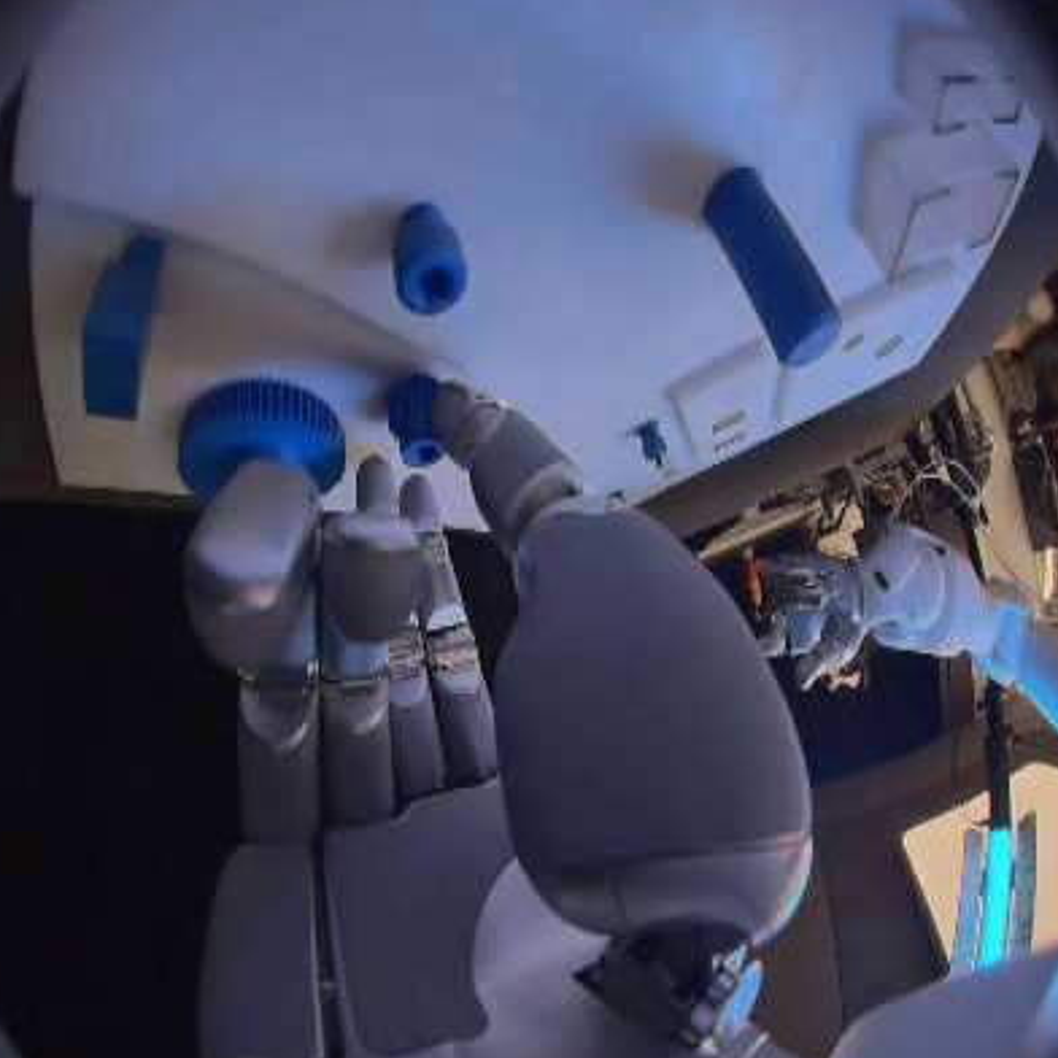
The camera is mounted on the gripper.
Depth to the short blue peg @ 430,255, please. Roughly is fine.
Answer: The short blue peg @ 430,255 sits about 5cm away.
